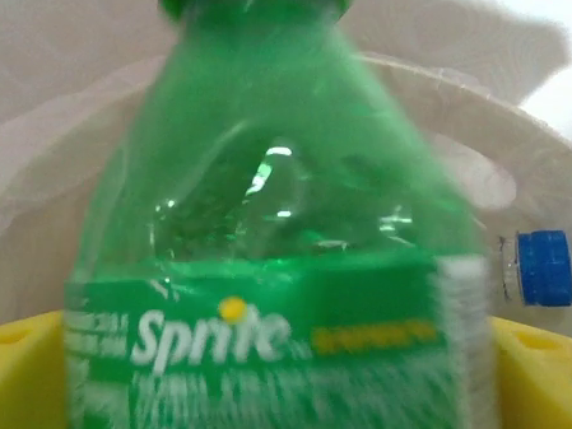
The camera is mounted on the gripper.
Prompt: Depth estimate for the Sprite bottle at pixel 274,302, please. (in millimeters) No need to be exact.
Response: 66 millimeters

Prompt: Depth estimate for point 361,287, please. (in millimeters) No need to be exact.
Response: 68 millimeters

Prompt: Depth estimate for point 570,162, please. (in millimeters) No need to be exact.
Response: 208 millimeters

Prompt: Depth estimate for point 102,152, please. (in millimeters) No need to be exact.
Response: 159 millimeters

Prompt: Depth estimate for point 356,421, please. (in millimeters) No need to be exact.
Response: 66 millimeters

